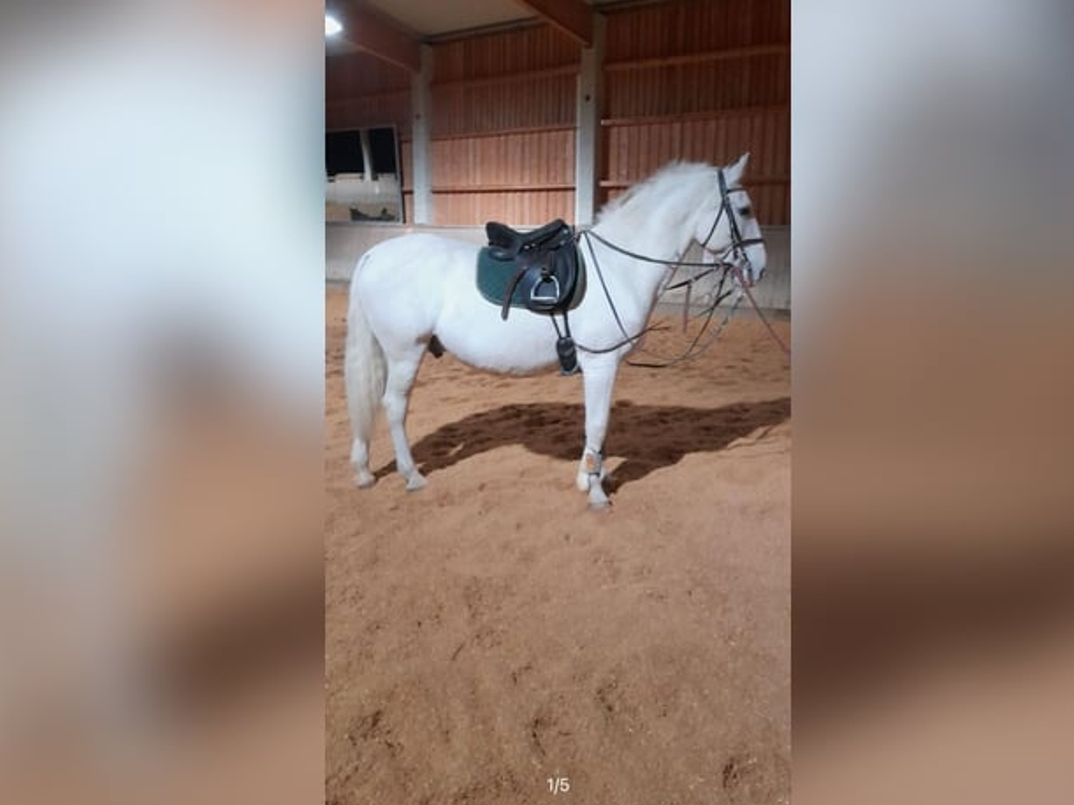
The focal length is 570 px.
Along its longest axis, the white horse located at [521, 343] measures 2.40 m.
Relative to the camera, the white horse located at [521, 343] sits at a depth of 3.35 m.
